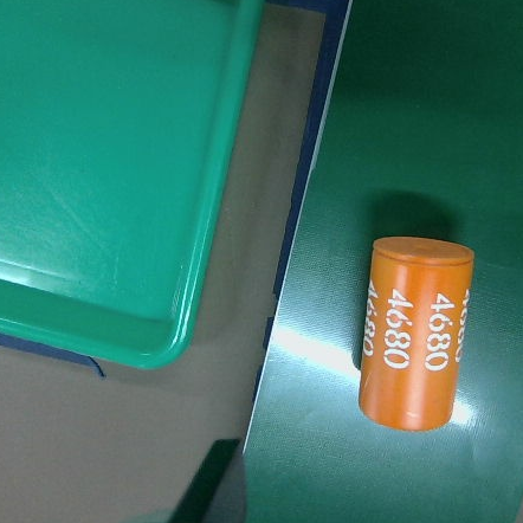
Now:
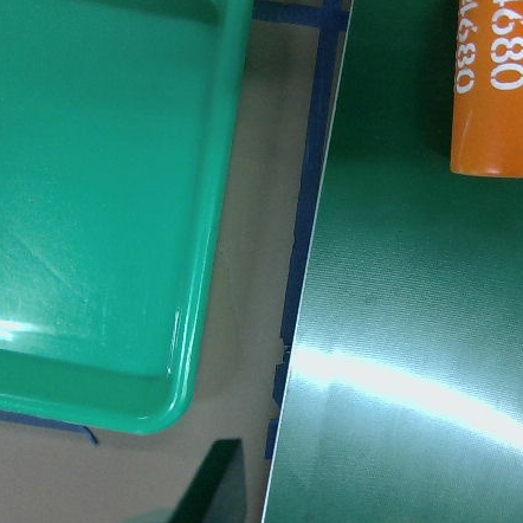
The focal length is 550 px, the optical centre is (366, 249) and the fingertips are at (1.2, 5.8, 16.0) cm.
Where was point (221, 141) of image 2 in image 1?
[232, 103]
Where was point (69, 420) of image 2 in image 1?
[78, 351]
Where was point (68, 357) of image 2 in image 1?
[81, 296]
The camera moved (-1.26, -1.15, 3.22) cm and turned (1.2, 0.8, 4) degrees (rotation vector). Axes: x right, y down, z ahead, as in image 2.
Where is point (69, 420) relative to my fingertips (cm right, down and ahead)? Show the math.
In image 1: (78, 351)
Lens distortion: small
Without the rotation = (78, 351) rotated by (-1.2, -0.8, -4) degrees = (75, 384)
Shift in y = 384 - 420 = -36 px
Pixels from centre = 384 - 249 = 135 px
Depth = (focal length * move down - pixels from centre * move ahead) / shift = (550 * (-1.15) - 135 * 3.22) / (-36) = (-632.5 - 434.7) / (-36) = -1067.2 / (-36) = 29.6 cm
Right of the camera = (x - centre x) * depth / focal length = (69 - 366) * 29.6 / 550 = -16.0 cm
Down from the camera = (y - centre y) * depth / focal length = (420 - 249) * 29.6 / 550 = 9.2 cm
From the fingertips = (right, down, depth) - fingertips = (-16.0, 9.2, 29.6) - (1.2, 5.8, 16.0) = (-17.2, 3.4, 13.6) cm
Between the fingers? no
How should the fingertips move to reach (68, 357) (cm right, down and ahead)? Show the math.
In image 1: (81, 296)
Lens distortion: small
Without the rotation = (81, 296) rotated by (-1.2, -0.8, -4) degrees = (75, 328)
Shift in y = 328 - 357 = -29 px
Pixels from centre = 328 - 249 = 79 px
Depth = (focal length * move down - pixels from centre * move ahead) / shift = (550 * (-1.15) - 79 * 3.22) / (-29) = (-632.5 - 254.38) / (-29) = -886.88 / (-29) = 30.6 cm
Right of the camera = (x - centre x) * depth / focal length = (68 - 366) * 30.6 / 550 = -16.6 cm
Down from the camera = (y - centre y) * depth / focal length = (357 - 249) * 30.6 / 550 = 6.0 cm
From the fingertips = (right, down, depth) - fingertips = (-16.6, 6.0, 30.6) - (1.2, 5.8, 16.0) = (-17.8, 0.2, 14.6) cm
Between the fingers? no
